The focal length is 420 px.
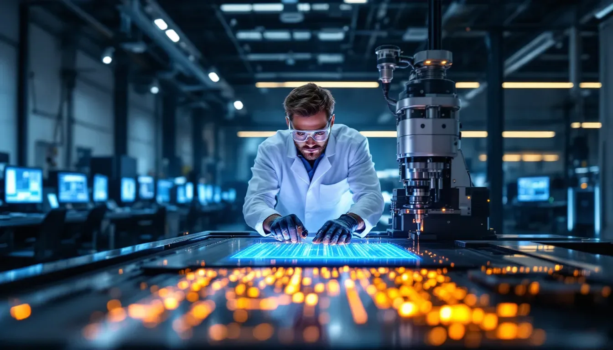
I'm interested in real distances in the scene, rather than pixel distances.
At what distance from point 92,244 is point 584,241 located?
447cm

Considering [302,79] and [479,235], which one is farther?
[302,79]

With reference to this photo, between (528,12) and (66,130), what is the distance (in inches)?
331

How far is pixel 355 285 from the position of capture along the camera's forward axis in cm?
81

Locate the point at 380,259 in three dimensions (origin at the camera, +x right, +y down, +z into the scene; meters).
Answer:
(0.18, 0.21, 1.03)

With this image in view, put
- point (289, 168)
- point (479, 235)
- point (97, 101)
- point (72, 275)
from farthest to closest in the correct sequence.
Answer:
point (97, 101), point (289, 168), point (479, 235), point (72, 275)

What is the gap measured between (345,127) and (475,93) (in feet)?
30.8

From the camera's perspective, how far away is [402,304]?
666 mm

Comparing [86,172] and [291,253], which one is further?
[86,172]

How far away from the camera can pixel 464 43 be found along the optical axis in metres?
9.45

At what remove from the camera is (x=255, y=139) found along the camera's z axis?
1331 cm

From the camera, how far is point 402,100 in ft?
4.86

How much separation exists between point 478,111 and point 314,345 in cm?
1318

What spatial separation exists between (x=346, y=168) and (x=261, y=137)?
11208 millimetres

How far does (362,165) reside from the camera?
6.93ft

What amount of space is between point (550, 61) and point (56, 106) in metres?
10.7

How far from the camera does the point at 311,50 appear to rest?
9430 millimetres

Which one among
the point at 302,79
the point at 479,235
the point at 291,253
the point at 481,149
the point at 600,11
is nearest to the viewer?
the point at 291,253

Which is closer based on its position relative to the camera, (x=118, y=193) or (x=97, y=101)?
(x=118, y=193)

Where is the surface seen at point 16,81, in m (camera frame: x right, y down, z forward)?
(-4.21, -1.35, 6.16)

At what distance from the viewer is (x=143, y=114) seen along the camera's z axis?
34.2 feet

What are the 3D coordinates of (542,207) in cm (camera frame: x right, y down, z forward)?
(428, 58, 770)

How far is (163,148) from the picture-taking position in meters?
11.5
